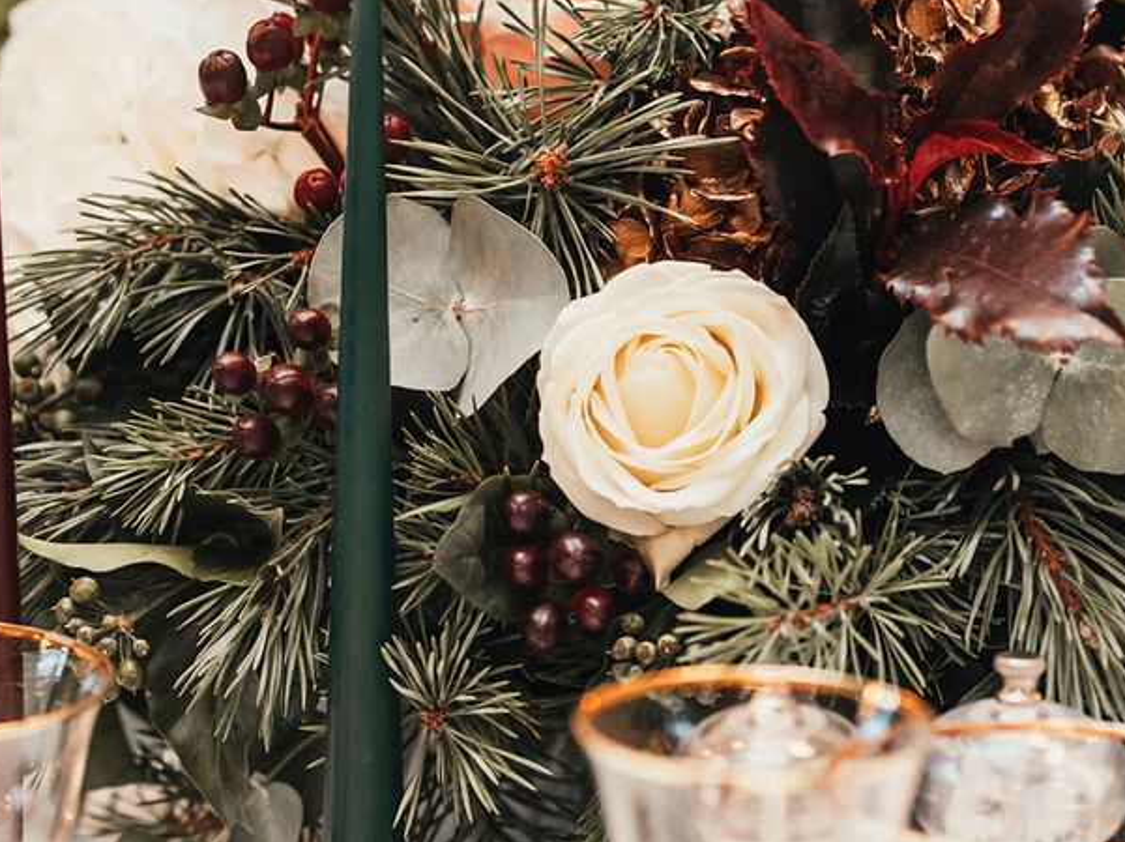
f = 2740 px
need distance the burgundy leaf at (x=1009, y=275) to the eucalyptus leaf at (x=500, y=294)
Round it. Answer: About 6 inches.
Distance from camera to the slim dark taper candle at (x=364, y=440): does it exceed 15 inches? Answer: yep
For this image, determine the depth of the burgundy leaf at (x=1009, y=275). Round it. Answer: About 27 inches from the camera.
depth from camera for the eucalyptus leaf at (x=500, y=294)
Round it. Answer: Close to 30 inches.
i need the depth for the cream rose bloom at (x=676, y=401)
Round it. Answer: About 29 inches from the camera.
